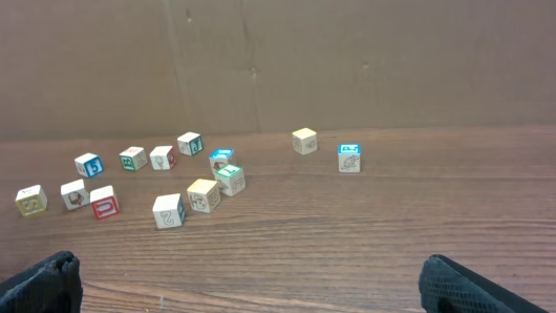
The lettered cube near 204,189 — depth?
435 mm

How far should the hand move laterally to line up with the numbered cube near 169,211?
109 mm to the left

Moving forward 400 mm along where it's aimed, does the hand stay short of the numbered cube near 169,211?
no

Check whether the lettered cube near 204,189 lies right of the TCP.
no

